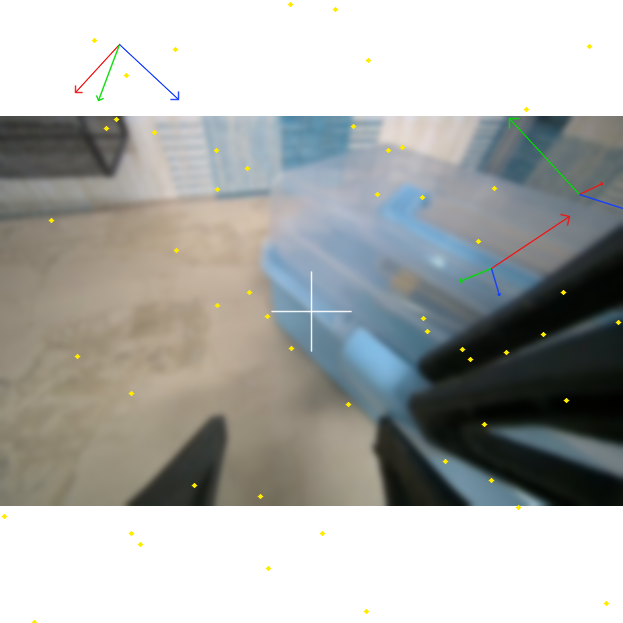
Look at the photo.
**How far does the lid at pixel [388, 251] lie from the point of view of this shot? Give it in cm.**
10.5 centimetres.

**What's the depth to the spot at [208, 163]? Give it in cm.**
38.6 centimetres.

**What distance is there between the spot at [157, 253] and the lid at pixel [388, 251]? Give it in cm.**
29.2 centimetres.

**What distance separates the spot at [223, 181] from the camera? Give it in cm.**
41.1 centimetres.

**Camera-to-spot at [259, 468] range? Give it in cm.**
14.6 centimetres.

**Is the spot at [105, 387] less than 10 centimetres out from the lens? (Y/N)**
N.

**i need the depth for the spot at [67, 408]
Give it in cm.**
16.3 centimetres.

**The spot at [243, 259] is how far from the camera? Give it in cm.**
28.4 centimetres.

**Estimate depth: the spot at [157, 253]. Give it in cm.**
28.4 centimetres.

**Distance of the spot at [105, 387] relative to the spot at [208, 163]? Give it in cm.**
36.3 centimetres.

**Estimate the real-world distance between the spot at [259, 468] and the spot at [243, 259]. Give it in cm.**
21.4 centimetres.

